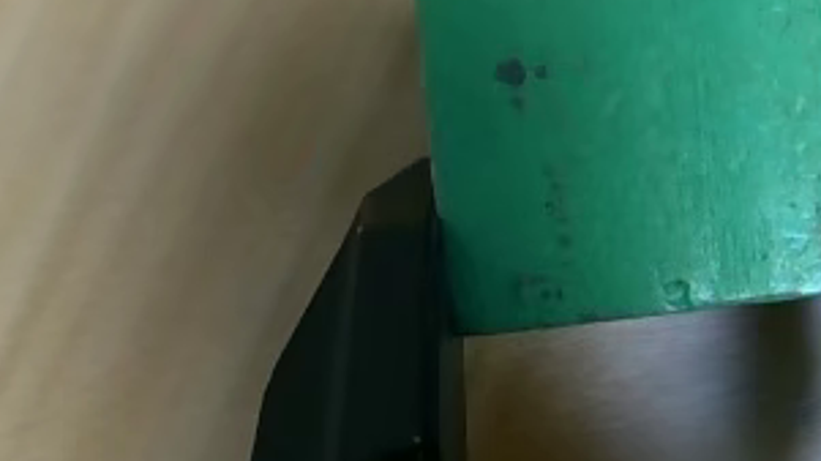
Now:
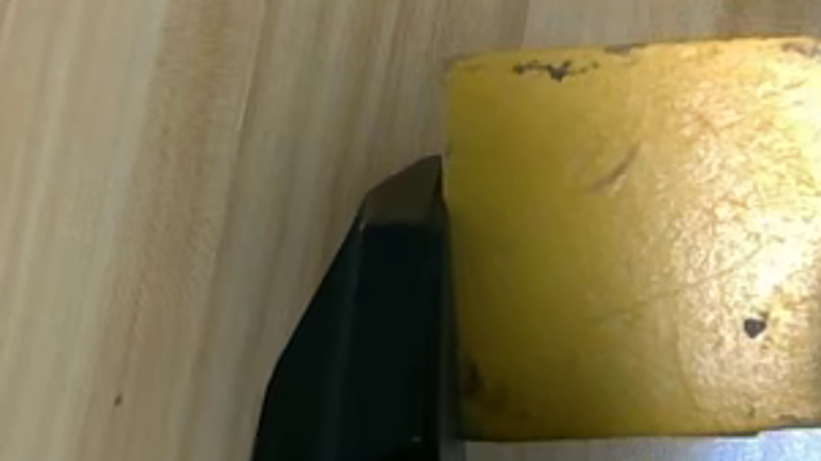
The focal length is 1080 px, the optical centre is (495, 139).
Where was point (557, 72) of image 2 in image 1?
moved
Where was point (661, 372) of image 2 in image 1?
moved
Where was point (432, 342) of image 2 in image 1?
on the gripper
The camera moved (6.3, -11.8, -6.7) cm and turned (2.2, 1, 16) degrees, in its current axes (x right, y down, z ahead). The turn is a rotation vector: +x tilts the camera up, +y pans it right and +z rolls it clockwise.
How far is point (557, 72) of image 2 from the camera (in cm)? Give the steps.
In image 1: it moved, so can't triangulate
Estimated depth ~ 10.9 cm
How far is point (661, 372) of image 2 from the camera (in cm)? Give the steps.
In image 1: it moved, so can't triangulate
Estimated depth ~ 10.5 cm
